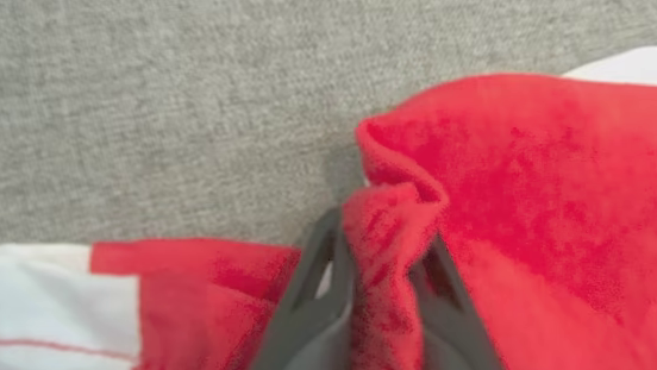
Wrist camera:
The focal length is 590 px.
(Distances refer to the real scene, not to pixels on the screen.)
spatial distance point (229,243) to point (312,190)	0.019 m
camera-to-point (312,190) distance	0.108 m
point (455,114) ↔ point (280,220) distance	0.036 m
